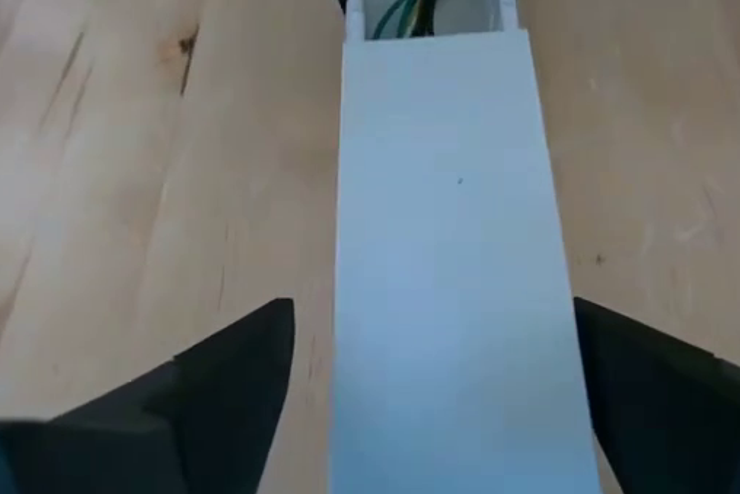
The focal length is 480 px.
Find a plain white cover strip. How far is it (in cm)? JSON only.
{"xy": [461, 429], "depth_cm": 8.6}
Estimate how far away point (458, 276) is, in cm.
9.8
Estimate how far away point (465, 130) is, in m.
0.112
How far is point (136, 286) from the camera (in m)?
0.161
